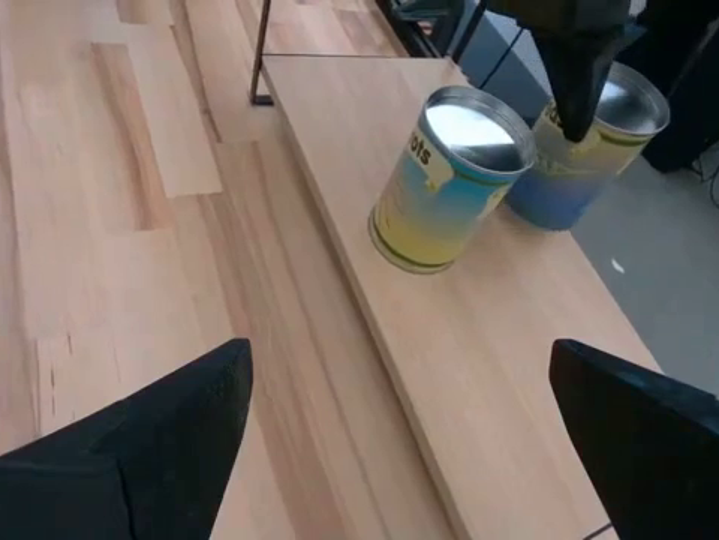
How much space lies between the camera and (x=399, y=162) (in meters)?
0.289

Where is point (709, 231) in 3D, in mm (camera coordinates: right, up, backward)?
(1518, 165, -2079)

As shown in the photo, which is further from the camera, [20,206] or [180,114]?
[180,114]

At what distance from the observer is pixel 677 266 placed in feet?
6.161

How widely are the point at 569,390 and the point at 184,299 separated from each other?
0.880 feet

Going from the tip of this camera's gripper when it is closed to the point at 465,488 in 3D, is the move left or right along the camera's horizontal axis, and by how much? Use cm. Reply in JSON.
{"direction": "right", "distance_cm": 4.5}

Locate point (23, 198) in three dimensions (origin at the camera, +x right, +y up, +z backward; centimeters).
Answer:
(-22.2, 4.7, -32.1)

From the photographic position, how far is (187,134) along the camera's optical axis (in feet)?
1.291

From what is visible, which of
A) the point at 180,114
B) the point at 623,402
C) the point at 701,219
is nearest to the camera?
the point at 623,402

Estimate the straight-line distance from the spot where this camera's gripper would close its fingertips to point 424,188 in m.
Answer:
0.180

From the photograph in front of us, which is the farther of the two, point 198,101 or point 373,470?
point 198,101

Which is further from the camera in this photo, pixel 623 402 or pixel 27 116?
pixel 27 116

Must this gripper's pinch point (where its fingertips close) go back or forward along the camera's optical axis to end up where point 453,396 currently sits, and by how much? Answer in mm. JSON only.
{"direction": "forward", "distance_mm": 177}

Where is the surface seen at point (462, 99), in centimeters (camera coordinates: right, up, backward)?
(6.0, 9.8, -28.1)

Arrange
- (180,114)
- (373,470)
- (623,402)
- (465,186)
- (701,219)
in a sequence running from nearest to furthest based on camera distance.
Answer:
(623,402) < (465,186) < (373,470) < (180,114) < (701,219)

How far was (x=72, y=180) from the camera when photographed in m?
0.339

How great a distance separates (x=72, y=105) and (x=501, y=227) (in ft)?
1.131

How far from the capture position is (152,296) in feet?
1.022

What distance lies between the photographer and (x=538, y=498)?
0.267 m

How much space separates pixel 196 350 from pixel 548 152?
253mm

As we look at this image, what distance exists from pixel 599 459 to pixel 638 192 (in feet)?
7.653

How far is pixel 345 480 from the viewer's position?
28.6 centimetres

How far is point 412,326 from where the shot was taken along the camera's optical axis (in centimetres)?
30.4

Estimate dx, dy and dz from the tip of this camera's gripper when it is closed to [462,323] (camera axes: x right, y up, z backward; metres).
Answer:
(0.056, -0.016, -0.208)

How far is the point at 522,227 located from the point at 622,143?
0.111m

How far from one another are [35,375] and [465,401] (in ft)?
0.797

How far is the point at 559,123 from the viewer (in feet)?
0.964
